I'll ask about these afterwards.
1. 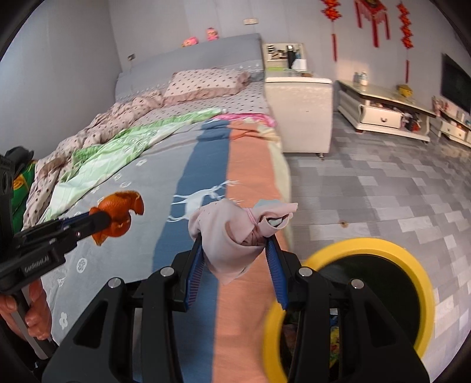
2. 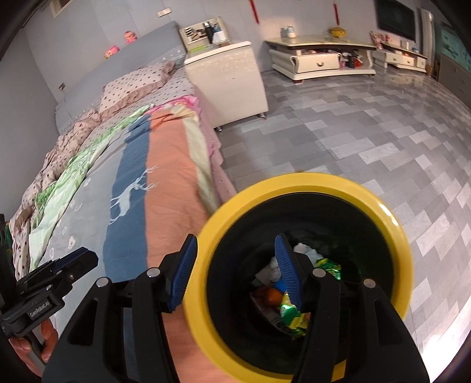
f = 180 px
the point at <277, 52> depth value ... 158.2 cm
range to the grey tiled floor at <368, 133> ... 94.9 cm
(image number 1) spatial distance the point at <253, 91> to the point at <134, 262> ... 136.8 cm
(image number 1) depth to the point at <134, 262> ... 29.1 cm
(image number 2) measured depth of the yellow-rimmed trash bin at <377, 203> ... 17.6 cm
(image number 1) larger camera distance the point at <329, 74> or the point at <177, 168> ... the point at <329, 74>
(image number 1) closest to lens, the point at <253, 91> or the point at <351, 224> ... the point at <351, 224>
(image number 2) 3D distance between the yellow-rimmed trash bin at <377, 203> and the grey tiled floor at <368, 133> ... 113.7 cm
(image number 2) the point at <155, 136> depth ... 47.8 cm
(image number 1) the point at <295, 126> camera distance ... 113.6 cm
